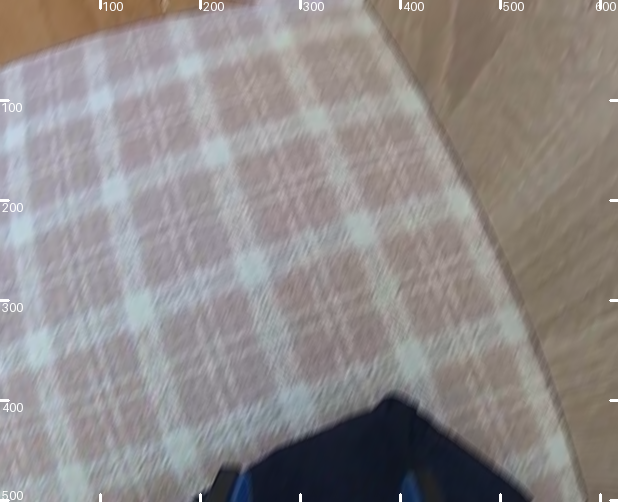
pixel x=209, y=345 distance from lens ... 17 centimetres
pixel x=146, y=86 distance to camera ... 21 centimetres
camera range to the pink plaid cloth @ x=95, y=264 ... 18 centimetres
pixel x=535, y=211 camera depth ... 16 centimetres
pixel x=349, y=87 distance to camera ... 21 centimetres
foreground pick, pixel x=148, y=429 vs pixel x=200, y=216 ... Pixel x=148, y=429
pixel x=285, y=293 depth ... 18 centimetres
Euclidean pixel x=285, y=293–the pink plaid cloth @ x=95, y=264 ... 7 centimetres
